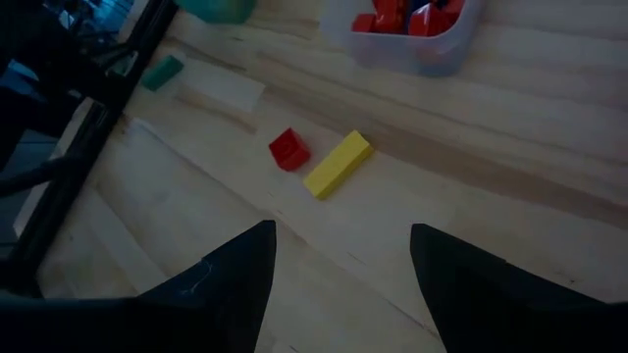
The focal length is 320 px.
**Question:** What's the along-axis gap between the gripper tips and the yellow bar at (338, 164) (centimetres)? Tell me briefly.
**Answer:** Close to 19.5 cm.

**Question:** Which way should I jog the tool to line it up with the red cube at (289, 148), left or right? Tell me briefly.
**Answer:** My answer: left.

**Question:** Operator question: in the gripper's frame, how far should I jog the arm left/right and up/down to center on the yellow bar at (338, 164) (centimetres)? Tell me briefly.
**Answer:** Go 0.8 cm right and 3.9 cm down.

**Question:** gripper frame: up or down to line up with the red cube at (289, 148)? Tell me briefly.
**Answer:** It's down.

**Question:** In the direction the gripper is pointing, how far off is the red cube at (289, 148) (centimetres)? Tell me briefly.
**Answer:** 22.4 cm or so.

